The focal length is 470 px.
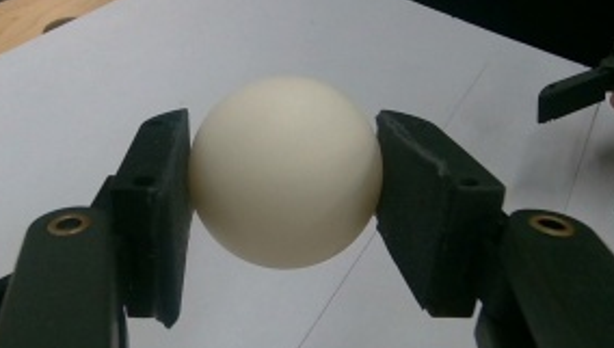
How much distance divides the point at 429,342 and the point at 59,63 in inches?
12.34

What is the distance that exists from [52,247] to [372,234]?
0.230m

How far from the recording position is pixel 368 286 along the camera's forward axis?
25.6cm

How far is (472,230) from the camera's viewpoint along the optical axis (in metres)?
0.084

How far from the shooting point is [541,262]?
70 millimetres

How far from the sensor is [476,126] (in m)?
0.375

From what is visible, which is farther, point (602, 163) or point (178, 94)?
point (602, 163)

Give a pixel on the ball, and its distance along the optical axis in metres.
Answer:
[284, 171], 0.097 metres

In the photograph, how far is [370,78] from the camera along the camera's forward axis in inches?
15.48

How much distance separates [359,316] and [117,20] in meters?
0.313

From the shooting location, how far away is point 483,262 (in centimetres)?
8.5

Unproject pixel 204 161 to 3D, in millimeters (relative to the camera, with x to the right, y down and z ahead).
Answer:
(-23, -3, 103)

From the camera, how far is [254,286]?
0.241 meters

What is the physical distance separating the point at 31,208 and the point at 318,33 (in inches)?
11.24

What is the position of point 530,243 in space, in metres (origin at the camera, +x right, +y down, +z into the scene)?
(0.033, 0.011, 0.074)

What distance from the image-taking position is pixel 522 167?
0.350m

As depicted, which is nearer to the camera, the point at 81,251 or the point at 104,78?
the point at 81,251
